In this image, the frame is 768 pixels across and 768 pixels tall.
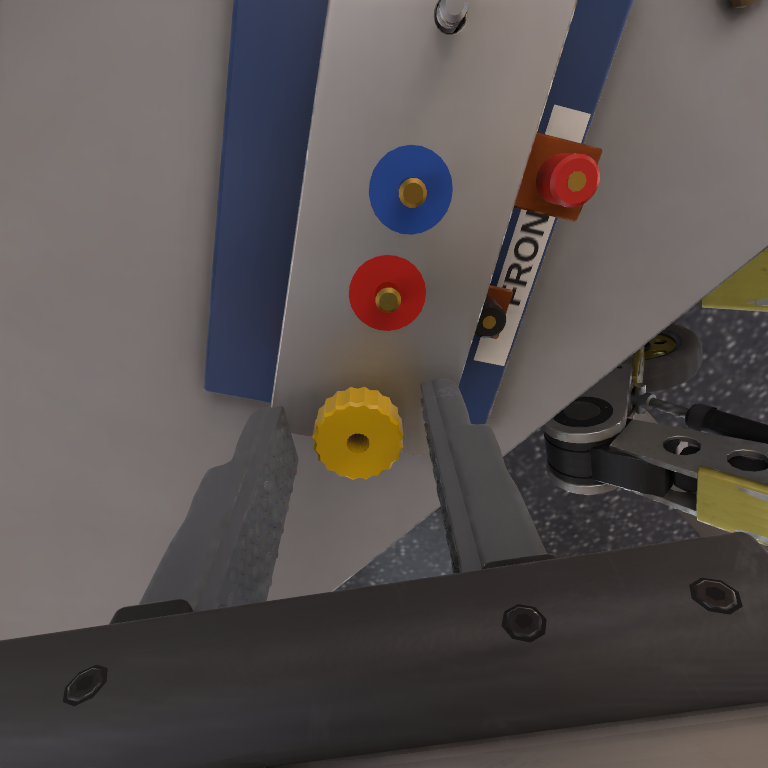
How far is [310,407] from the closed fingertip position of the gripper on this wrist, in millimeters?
17

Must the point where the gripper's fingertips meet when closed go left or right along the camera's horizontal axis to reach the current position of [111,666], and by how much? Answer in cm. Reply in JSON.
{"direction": "left", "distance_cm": 2.4}

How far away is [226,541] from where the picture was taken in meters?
0.097

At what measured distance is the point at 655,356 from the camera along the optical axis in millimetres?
885

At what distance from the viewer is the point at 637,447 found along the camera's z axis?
560 mm

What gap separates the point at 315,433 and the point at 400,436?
2.4 centimetres

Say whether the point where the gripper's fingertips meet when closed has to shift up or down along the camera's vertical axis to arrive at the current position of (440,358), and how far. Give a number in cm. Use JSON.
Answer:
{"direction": "up", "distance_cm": 1.9}

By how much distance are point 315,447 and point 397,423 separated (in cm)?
2.4

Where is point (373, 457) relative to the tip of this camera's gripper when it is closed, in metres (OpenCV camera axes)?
(0.005, 0.009, -0.008)

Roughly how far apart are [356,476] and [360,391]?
0.025 m

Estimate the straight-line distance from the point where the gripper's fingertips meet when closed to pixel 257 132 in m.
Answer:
0.112

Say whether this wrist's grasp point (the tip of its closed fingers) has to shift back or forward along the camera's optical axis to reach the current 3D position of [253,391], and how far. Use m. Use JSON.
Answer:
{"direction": "forward", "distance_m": 0.071}

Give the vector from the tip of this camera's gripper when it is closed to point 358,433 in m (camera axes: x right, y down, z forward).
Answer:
(0.001, 0.002, -0.012)

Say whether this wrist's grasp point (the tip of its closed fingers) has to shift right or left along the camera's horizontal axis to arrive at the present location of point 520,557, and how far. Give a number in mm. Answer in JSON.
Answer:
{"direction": "right", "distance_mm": 29}

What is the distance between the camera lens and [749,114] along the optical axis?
0.195m

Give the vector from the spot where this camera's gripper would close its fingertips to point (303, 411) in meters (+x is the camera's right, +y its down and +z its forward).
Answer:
(-0.017, -0.003, 0.006)

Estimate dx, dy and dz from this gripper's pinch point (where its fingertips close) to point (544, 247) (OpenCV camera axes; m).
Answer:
(0.072, -0.066, 0.048)

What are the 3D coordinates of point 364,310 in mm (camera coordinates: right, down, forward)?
(-6, -21, 145)

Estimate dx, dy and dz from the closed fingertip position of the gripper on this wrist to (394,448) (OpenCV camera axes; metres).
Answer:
(0.011, 0.007, -0.009)

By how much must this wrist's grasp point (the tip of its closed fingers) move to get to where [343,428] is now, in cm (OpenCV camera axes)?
(-0.3, 0.1, -1.2)
